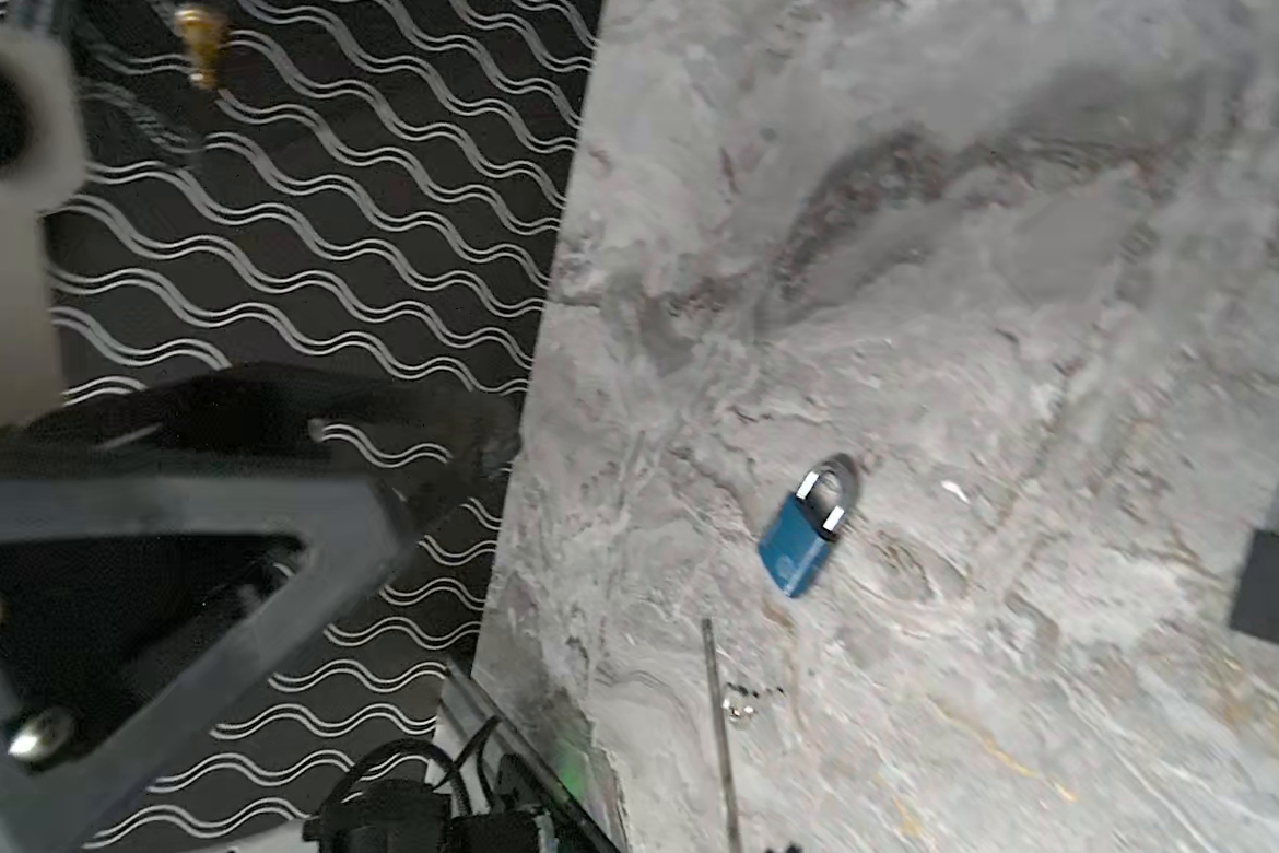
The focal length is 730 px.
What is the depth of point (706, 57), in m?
0.531
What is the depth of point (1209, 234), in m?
0.238
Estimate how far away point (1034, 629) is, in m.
0.264
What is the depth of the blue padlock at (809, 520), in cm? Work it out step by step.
Physical size ≈ 6.6 cm
Edge pixels: (775, 582), (845, 457)
Apparent size = √((845 − 775)² + (582 − 457)²) = 143 px
Distance from the camera = focal length × physical size / apparent size = 730 × 6.6 / 143 = 33.7 cm
